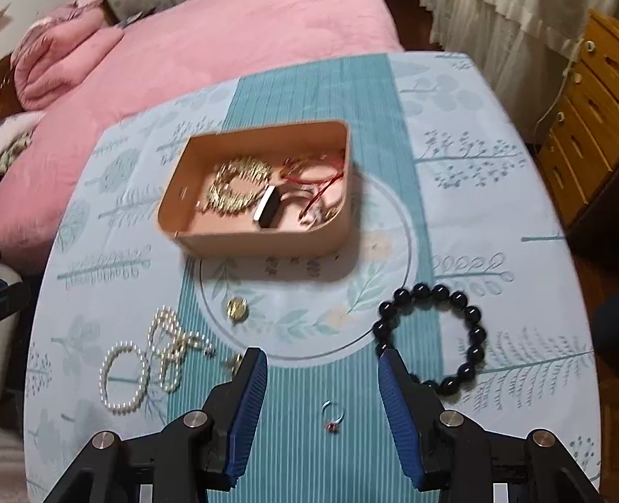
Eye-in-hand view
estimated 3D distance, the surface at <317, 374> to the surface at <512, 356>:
7.0 inches
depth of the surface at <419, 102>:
15.8 inches
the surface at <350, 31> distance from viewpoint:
32.5 inches
